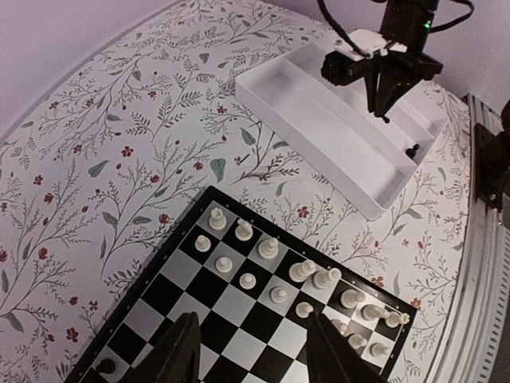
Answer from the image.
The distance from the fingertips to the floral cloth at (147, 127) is 32.3 cm.
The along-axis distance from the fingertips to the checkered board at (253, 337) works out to 8.6 cm.
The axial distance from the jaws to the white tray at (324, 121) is 31.9 cm.
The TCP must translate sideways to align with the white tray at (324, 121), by 10.2 cm right.
